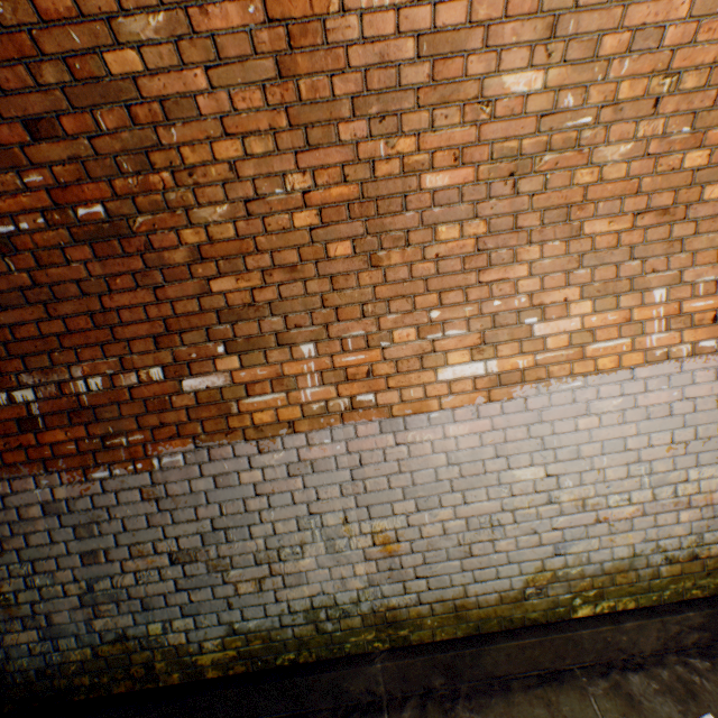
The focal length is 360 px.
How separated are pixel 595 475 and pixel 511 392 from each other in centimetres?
81

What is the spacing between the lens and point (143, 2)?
1.40 metres

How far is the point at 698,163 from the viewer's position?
6.56ft

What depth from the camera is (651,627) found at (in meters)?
2.34

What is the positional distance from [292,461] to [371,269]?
129cm

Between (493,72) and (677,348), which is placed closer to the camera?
(493,72)

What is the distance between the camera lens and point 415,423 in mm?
2279

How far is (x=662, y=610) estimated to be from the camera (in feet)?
7.82

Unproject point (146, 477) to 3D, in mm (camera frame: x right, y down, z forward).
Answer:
(-1344, 748, 2270)

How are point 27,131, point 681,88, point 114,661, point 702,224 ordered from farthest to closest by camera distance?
point 114,661 → point 702,224 → point 681,88 → point 27,131

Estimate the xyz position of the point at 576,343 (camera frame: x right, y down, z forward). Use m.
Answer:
(1.36, -0.09, 2.24)

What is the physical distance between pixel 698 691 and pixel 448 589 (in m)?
1.53

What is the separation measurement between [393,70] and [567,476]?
2.51m

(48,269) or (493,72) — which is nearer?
(493,72)

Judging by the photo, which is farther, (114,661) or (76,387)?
(114,661)

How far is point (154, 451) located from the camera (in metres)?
2.25

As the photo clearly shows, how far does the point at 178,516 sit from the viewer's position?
230 cm

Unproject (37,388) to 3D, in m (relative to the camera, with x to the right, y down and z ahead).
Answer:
(-1.94, 0.18, 2.17)

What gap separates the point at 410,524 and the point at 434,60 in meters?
2.55

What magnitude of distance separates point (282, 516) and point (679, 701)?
2611 mm

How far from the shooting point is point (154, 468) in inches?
89.2

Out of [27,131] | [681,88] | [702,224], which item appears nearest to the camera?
[27,131]

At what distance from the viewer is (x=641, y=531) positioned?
94.3 inches
